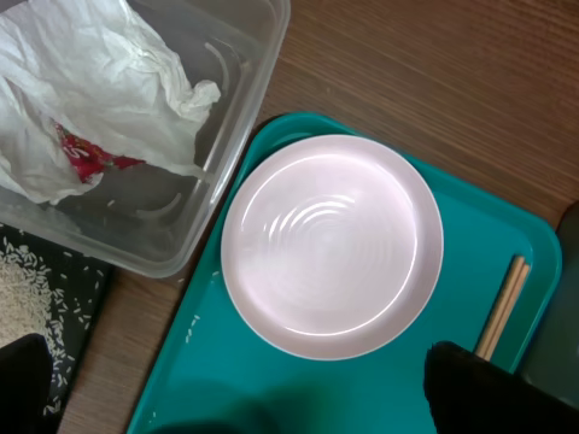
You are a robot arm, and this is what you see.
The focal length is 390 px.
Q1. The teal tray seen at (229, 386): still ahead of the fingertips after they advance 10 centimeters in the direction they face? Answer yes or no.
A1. Yes.

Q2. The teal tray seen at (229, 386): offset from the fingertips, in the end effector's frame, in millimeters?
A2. The hand-frame displacement from the fingertips to the teal tray seen at (229, 386) is 10 millimeters left, 212 millimeters down and 173 millimeters forward.

